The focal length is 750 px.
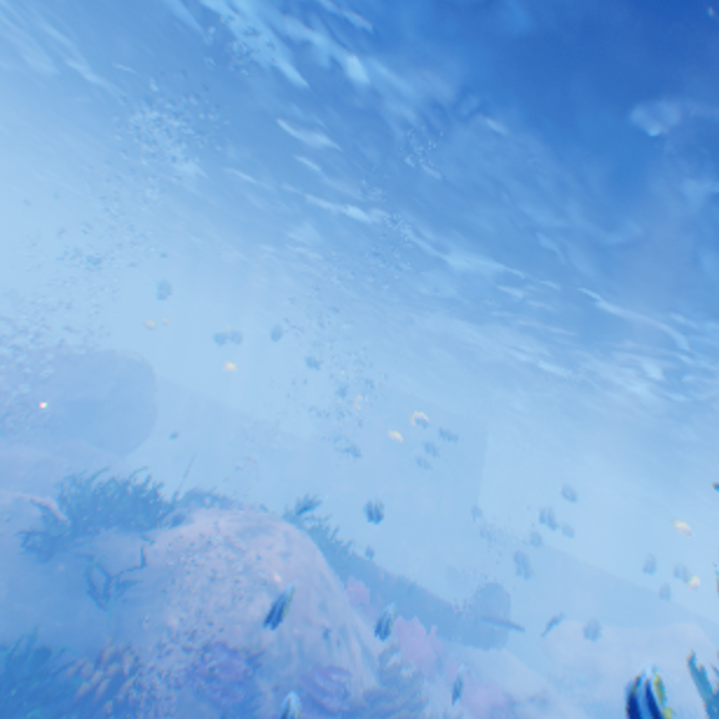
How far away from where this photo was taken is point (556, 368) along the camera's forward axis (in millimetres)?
31303

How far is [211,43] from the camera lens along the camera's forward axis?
56.3 feet

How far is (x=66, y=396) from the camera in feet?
88.6

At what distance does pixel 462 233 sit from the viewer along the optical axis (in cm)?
2133

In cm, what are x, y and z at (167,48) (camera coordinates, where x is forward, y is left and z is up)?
(1857, 484, 797)

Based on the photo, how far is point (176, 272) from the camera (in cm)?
5513

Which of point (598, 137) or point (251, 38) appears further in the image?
point (251, 38)

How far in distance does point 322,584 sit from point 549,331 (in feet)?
44.7

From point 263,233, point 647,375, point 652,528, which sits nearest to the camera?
point 647,375

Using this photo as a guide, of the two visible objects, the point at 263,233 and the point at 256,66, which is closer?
the point at 256,66

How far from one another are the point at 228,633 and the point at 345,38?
1141 centimetres

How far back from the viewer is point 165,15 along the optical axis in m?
16.9

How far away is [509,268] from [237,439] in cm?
2412

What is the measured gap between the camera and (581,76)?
11.8 meters

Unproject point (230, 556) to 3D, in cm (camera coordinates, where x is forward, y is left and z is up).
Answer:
(1601, 248, -377)

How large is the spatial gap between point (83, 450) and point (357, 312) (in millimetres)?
16595

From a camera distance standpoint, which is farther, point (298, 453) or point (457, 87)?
point (298, 453)

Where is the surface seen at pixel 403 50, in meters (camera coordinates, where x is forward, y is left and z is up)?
(13.59, -0.86, 5.93)

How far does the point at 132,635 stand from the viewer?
14.4m

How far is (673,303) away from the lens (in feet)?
62.7

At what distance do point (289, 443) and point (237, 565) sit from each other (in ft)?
89.9

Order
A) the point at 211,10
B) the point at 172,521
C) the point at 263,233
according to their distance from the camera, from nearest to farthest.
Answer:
the point at 211,10, the point at 172,521, the point at 263,233

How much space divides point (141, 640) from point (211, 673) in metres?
1.53
